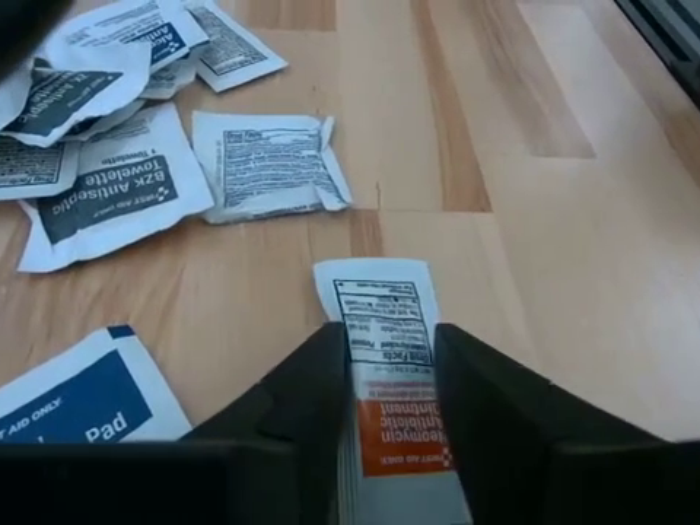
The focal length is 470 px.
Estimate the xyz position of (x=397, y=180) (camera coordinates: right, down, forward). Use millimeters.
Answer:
(13, -23, 134)

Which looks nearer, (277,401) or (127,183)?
(277,401)

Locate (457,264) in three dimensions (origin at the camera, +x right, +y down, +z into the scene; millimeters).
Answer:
(27, 1, 119)

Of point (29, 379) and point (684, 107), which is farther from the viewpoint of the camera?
point (684, 107)

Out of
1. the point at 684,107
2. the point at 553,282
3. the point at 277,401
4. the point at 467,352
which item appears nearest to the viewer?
the point at 277,401

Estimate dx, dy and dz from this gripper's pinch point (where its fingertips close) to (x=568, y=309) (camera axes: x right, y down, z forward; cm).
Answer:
(4.3, -0.9, 0.4)

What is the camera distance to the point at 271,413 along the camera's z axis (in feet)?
0.212

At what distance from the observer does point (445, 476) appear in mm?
91

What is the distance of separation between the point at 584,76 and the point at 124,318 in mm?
167

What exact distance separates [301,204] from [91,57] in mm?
78

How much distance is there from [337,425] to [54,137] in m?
0.101

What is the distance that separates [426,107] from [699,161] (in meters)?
0.087

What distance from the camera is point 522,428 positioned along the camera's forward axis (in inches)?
2.52

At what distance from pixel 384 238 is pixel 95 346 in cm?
7.1

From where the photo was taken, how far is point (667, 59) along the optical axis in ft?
0.579

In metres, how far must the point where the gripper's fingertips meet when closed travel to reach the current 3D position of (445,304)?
0.017

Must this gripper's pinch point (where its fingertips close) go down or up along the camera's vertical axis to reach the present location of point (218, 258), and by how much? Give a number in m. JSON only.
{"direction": "up", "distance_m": 0.021}

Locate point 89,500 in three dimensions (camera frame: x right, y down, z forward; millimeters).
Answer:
(-20, 18, 36)

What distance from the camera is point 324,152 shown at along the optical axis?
0.136m

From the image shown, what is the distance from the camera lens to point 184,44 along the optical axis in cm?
14.8

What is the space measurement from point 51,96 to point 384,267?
0.330 ft

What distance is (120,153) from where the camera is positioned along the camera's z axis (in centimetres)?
12.7

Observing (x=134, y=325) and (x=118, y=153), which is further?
(x=118, y=153)

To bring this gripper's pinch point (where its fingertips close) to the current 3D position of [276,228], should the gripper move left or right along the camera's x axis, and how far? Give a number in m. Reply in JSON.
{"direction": "left", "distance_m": 0.029}

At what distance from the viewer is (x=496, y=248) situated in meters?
0.123

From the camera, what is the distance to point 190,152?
0.130m

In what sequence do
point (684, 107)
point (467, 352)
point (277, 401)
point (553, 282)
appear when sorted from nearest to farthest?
point (277, 401) < point (467, 352) < point (553, 282) < point (684, 107)
